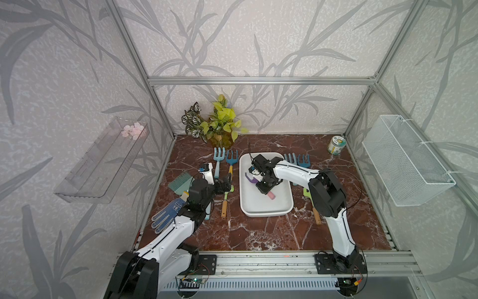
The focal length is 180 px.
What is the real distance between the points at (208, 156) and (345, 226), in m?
0.80
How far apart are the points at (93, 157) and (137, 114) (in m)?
0.32
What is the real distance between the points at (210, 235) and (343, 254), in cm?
53.9
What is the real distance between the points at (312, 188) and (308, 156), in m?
0.59
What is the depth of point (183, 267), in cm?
60.6
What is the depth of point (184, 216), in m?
0.60
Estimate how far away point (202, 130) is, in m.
0.95
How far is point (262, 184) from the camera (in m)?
0.86
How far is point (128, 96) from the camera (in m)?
0.85
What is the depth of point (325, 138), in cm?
121.7
